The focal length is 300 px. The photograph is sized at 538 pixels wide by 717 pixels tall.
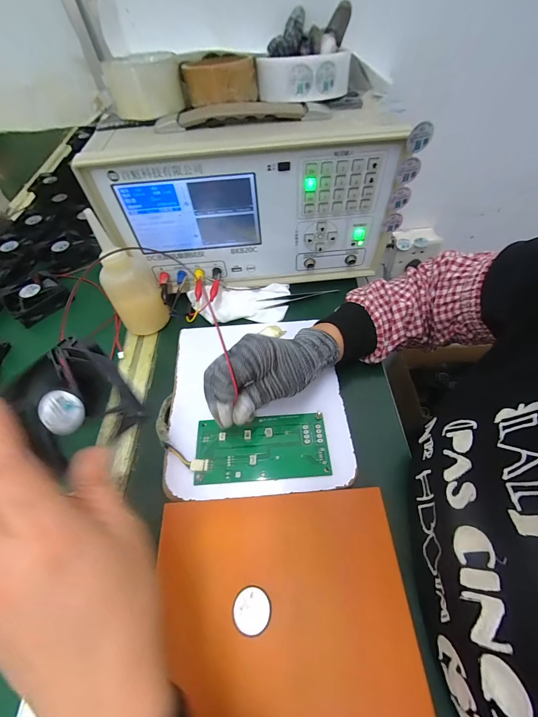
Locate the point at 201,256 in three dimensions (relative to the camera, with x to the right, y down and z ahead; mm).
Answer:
(-90, -140, 403)

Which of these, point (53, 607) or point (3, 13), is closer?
point (53, 607)

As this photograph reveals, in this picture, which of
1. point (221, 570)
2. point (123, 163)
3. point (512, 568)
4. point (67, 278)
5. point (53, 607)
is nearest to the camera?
point (53, 607)

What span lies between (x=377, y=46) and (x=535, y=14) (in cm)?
17.3

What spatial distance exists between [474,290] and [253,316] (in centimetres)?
26.1

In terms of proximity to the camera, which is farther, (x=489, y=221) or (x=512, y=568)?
(x=489, y=221)

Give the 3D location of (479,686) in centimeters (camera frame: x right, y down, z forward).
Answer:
(12.2, 18.9, 17.5)

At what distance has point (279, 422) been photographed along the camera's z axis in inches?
12.80

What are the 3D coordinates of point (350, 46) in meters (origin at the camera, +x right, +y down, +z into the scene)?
(0.106, -0.405, 0.373)

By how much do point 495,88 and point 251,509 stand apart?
0.544 metres

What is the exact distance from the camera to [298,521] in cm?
27.7

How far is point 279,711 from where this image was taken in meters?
0.204

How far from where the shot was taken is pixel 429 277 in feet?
1.174

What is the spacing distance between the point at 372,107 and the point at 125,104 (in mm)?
284

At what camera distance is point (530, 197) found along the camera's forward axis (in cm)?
53.8

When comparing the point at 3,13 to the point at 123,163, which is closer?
the point at 123,163

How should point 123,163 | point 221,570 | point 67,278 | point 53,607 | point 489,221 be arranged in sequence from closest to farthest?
point 53,607 < point 221,570 < point 123,163 < point 67,278 < point 489,221

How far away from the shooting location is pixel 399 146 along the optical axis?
29.9 centimetres

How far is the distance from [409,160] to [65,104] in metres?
0.474

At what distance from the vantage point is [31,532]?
135mm

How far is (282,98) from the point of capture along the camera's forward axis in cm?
33.4

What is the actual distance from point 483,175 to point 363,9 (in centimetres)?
32.7

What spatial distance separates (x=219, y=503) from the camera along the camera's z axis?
0.283 m
